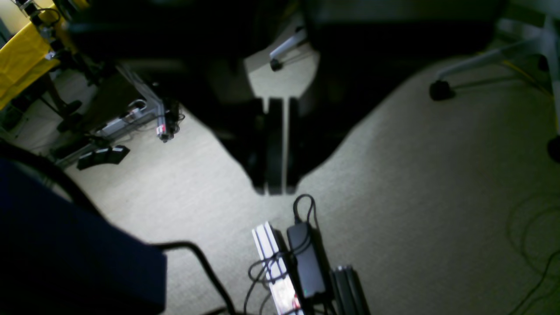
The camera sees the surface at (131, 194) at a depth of 1.209 m.
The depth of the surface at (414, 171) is 0.750 m.
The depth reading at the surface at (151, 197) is 1.146 m.
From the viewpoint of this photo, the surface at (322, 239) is 0.705 m away.
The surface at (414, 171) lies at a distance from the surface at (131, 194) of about 1.300 m.
